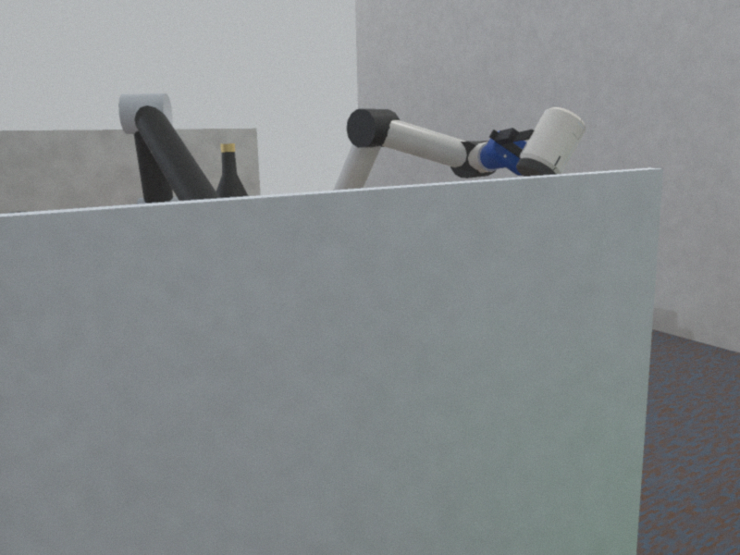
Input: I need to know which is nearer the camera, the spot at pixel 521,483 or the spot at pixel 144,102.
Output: The spot at pixel 521,483
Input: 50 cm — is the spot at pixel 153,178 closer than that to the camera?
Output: No
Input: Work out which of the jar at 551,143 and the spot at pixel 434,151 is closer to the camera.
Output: The jar at 551,143
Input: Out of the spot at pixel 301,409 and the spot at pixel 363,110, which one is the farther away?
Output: The spot at pixel 363,110
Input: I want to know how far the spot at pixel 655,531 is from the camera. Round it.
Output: 182 cm
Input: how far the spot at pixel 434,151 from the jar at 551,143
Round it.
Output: 30 cm
